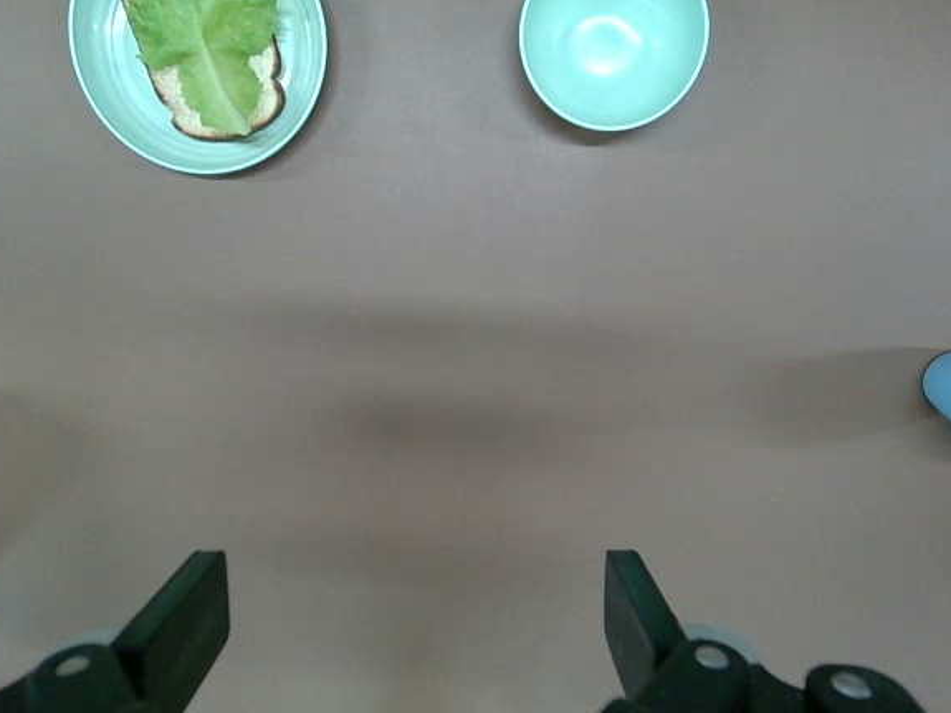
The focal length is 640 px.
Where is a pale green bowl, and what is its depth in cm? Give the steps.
Position in the image: (616, 19)
Opposite edges: (520, 31), (708, 31)
Size in the image = 708 − 520 = 188 px
Actual size ≈ 13.6 cm
Depth = focal length × actual size / size in the image = 640 × 13.6 / 188 = 46.3 cm
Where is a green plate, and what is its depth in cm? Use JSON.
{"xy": [113, 76], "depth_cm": 50.9}
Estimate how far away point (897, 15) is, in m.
0.502
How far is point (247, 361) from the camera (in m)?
0.566
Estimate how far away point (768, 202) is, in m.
0.532
